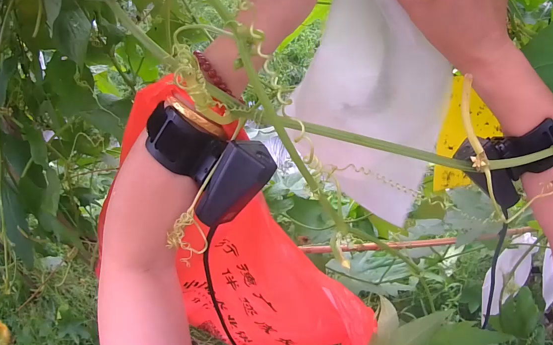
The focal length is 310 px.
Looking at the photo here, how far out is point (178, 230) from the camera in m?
0.217

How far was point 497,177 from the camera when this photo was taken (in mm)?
192

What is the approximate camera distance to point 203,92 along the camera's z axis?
0.503ft

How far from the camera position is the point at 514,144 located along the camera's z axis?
0.181 meters

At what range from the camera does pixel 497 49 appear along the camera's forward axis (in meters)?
0.154
